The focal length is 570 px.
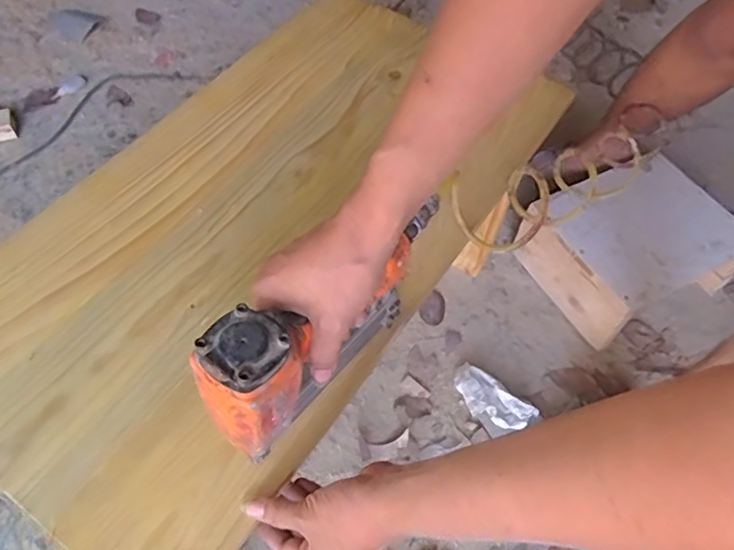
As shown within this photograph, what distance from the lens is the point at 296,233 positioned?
2.077 feet

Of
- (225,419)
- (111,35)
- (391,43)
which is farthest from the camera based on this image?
(111,35)

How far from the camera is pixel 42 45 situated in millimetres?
1436

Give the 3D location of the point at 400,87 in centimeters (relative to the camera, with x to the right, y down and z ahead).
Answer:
(4.3, -25.1, 79.3)

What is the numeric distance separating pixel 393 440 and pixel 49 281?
57.4cm

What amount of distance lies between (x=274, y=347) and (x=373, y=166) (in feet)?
0.428

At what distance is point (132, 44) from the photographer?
1.459 metres

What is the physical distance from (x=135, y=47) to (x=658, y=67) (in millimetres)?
1193

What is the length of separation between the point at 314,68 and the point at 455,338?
521 mm

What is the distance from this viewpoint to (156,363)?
52.7 centimetres

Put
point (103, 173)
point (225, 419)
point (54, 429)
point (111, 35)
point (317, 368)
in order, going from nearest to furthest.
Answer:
point (225, 419) < point (317, 368) < point (54, 429) < point (103, 173) < point (111, 35)

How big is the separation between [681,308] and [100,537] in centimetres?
105.2

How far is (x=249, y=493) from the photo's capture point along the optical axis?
1.540 ft

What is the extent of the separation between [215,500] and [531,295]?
31.81 inches

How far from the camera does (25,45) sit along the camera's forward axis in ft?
4.710

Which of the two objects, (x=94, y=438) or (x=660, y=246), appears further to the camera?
(x=660, y=246)

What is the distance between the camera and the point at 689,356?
1056mm

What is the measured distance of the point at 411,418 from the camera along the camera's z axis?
94.7 centimetres

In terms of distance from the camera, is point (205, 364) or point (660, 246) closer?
point (205, 364)

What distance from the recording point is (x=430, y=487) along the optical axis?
13.89 inches

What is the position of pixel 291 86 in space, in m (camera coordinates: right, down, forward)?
(-0.101, -0.249, 0.772)

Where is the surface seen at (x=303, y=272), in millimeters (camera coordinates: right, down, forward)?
(-42, -1, 373)

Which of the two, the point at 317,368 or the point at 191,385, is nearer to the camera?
the point at 317,368
